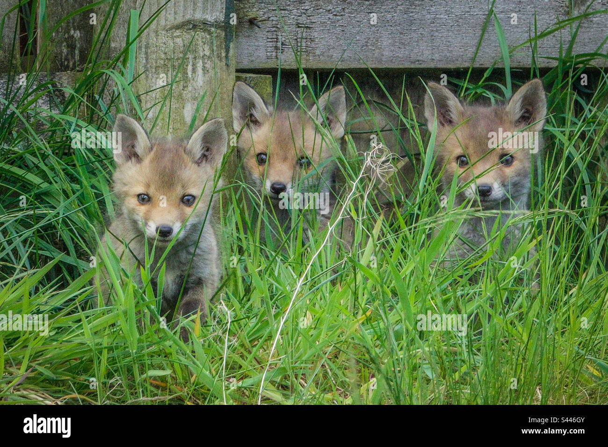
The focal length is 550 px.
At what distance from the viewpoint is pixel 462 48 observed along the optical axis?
8.33 ft

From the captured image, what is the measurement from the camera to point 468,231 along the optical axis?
246cm

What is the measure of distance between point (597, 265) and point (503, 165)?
566 millimetres

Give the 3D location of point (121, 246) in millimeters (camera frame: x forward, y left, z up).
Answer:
(2115, 697, -87)

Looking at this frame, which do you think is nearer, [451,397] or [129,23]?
[451,397]

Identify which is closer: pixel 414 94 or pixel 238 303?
pixel 238 303

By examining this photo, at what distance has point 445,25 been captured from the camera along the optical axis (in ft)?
8.28

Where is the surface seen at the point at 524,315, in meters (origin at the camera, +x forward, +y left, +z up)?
(1.86, -0.74, -0.31)

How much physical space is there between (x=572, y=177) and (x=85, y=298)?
6.87 ft

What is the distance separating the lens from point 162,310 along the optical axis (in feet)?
7.06

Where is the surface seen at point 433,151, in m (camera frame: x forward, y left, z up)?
(2.46, -0.58, 0.32)

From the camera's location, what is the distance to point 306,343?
69.8 inches

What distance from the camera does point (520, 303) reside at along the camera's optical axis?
6.48ft

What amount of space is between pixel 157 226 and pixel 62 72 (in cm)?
110

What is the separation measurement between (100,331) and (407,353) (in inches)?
38.4

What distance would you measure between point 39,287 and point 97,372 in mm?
638

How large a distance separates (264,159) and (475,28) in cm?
114

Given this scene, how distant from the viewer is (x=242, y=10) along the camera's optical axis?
2.59m

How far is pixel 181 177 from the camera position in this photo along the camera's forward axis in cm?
221

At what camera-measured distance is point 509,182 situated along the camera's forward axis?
241 centimetres
